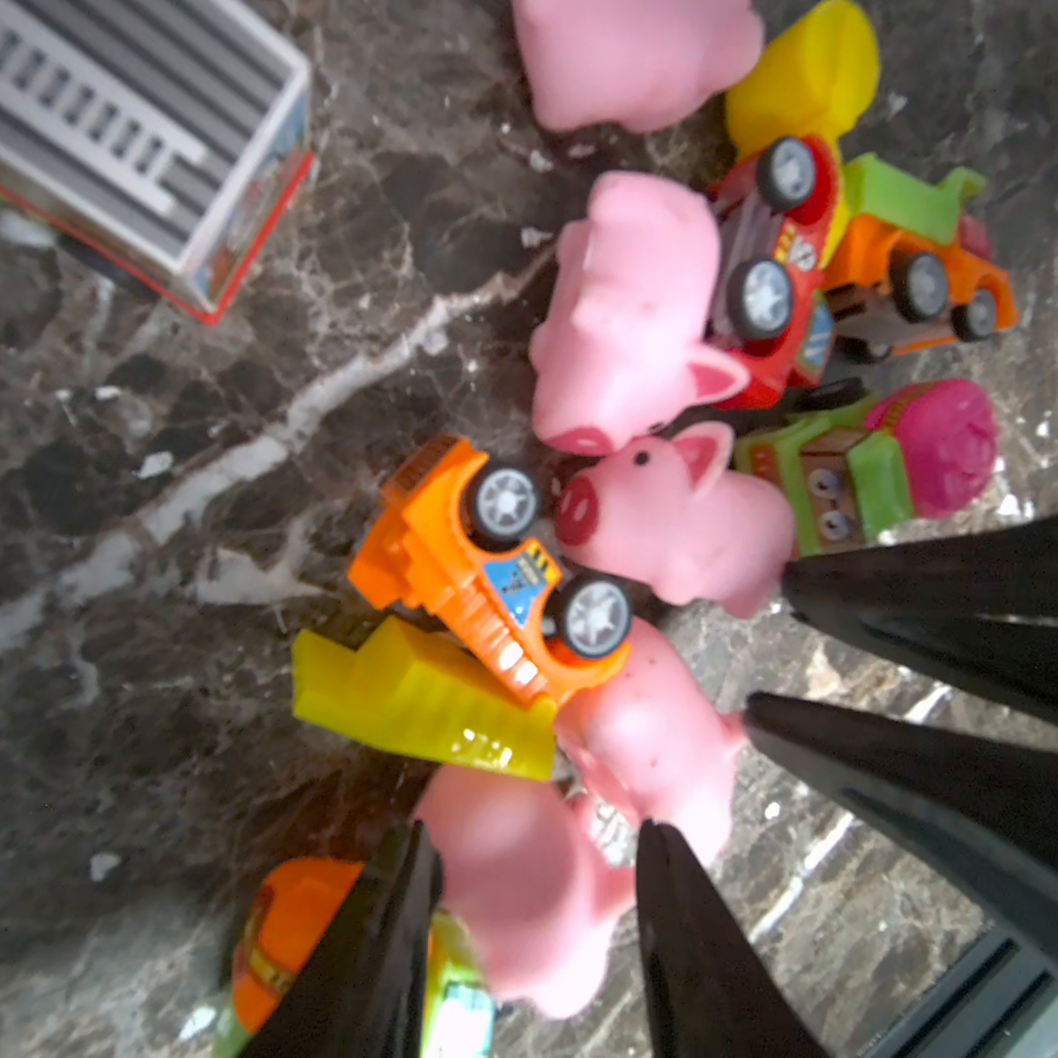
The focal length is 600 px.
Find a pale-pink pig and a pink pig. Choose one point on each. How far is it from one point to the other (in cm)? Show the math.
Pale-pink pig: pixel (647, 740), depth ≈ 10.5 cm
Pink pig: pixel (623, 358), depth ≈ 9.3 cm
Difference in the image plane ≈ 6.1 cm
Depth difference = 10.5 - 9.3 = 1.2 cm
Straight-line distance = √(difference in the image plane² + depth difference²) = √(6.1² + 1.2²) = 6.2 cm
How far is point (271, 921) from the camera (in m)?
0.092
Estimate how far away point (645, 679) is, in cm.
10.6
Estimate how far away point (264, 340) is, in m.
0.098
